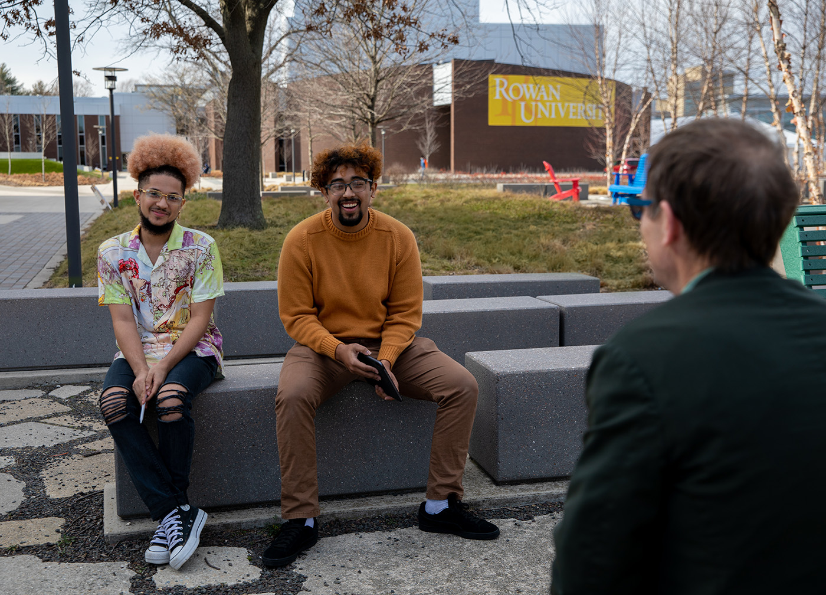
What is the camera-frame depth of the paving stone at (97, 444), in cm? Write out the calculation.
Opposite edges: (75, 447), (111, 437)
True span across the line of sight ~ 22.4 cm
Span in the image = sqrt((111 - 75)**2 + (447 - 437)**2) = 37 px
Focal length ~ 750 px
Distance from the camera = focal length * true span / span in the image = 750 * 22.4 / 37 = 454.1 cm
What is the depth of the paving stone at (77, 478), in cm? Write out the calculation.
Opposite edges: (44, 482), (114, 465)
True span across the line of sight ~ 38.3 cm
Span in the image = sqrt((114 - 44)**2 + (482 - 465)**2) = 72 px
Distance from the camera = focal length * true span / span in the image = 750 * 38.3 / 72 = 399.0 cm
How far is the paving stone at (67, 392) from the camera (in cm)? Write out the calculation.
Opposite edges: (48, 394), (90, 386)
True span across the line of sight ~ 31.2 cm
Span in the image = sqrt((90 - 48)**2 + (394 - 386)**2) = 43 px
Distance from the camera = focal length * true span / span in the image = 750 * 31.2 / 43 = 544.2 cm
